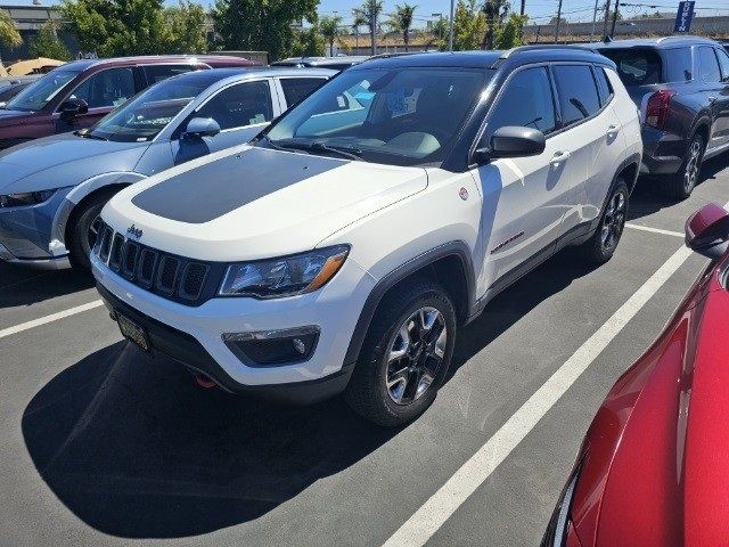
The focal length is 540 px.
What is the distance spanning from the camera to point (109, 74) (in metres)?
6.91

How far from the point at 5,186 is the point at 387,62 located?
10.2ft

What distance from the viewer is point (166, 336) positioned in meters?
2.34

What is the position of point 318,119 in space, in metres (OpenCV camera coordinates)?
(-0.31, -1.03, 3.60)

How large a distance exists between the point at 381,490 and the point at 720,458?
1521mm

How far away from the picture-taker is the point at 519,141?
9.03 ft

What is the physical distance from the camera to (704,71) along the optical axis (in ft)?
23.0

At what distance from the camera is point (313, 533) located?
2252 mm

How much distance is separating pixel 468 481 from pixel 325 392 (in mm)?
809

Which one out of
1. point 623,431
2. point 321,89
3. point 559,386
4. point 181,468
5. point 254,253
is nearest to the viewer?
point 623,431

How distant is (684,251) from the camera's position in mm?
5281

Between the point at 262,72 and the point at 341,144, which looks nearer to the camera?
the point at 341,144

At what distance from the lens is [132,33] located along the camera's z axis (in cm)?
2517

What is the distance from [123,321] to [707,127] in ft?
23.9

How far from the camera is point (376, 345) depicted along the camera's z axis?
2.47 m

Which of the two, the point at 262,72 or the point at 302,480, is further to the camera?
the point at 262,72

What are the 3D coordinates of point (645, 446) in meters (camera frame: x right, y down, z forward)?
(0.73, 0.45, 1.40)

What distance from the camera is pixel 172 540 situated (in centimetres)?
223

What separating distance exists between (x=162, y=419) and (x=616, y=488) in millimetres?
2382

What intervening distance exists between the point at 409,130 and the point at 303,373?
1.61 metres

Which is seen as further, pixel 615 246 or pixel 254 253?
pixel 615 246

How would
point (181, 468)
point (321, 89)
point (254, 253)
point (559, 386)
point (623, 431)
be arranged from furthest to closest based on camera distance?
point (321, 89) → point (559, 386) → point (181, 468) → point (254, 253) → point (623, 431)

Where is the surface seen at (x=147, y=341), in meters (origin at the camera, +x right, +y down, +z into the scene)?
(-1.00, 0.31, 2.49)
